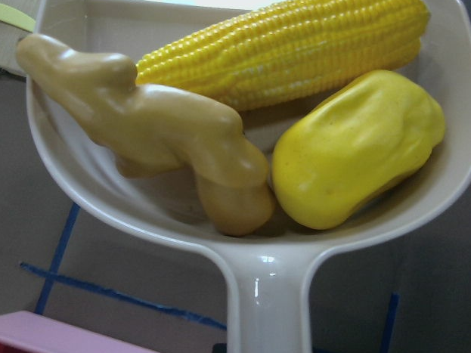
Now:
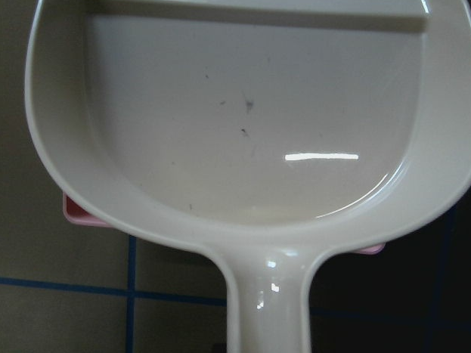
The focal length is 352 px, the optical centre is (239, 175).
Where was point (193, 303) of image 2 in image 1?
out of view
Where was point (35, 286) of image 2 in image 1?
out of view
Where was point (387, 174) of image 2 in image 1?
out of view
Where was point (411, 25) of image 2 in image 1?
out of view
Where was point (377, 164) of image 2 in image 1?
out of view
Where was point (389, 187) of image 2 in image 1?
out of view
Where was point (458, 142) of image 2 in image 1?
out of view
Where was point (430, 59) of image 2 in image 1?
out of view
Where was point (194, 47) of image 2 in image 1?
out of view
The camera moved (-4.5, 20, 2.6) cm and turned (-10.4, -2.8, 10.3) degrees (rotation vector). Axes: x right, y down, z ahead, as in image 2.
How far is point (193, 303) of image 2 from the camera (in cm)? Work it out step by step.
Same point in image 1: out of view, so can't triangulate
Depth ≈ 46.3 cm
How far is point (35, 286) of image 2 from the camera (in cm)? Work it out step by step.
Same point in image 1: out of view, so can't triangulate
Depth ≈ 46.7 cm
